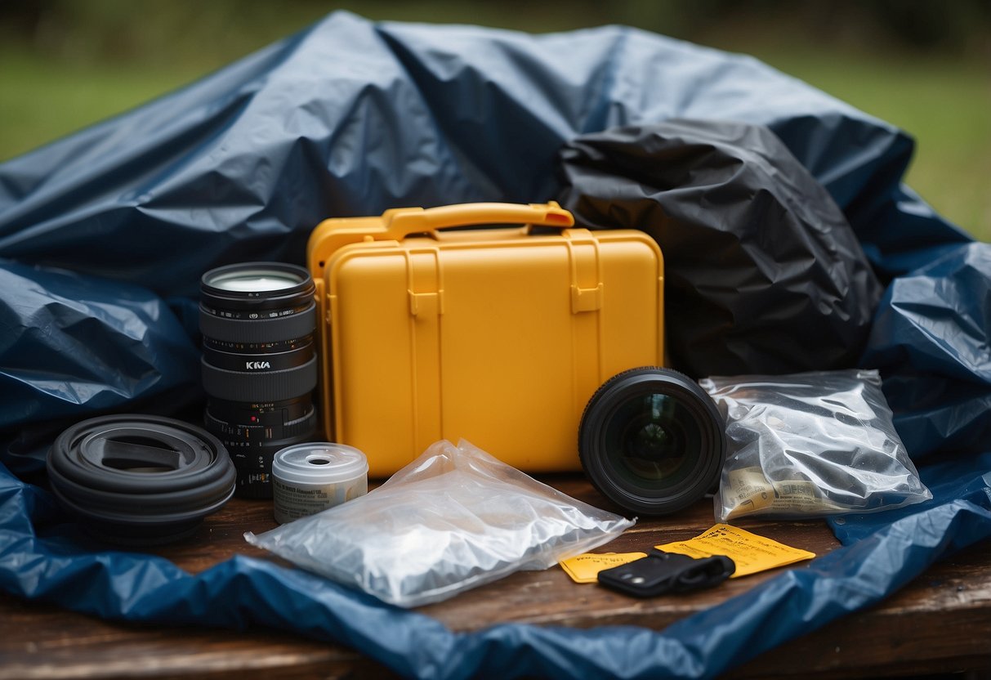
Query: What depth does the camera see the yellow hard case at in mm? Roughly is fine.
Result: 1100 mm.
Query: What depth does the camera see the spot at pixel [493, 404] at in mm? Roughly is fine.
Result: 1113 mm.
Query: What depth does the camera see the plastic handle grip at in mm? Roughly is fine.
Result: 1132 mm.
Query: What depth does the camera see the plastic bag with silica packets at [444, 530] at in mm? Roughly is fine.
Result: 1000 mm.
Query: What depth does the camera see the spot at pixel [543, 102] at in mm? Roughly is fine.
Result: 1273 mm.
